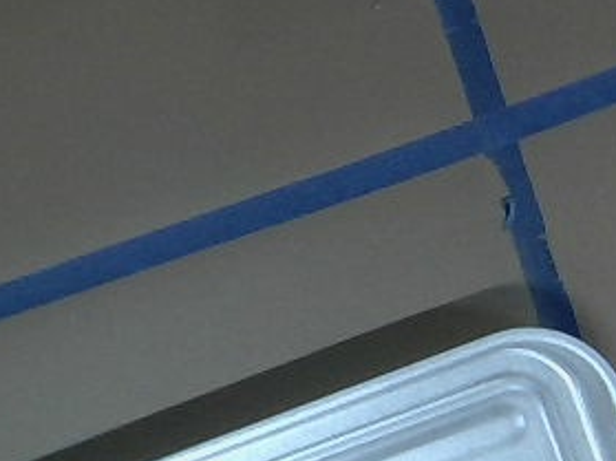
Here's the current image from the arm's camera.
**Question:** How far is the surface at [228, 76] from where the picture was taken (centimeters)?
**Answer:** 29

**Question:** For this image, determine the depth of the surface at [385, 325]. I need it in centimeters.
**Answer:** 30

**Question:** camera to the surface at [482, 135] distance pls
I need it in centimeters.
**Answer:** 30

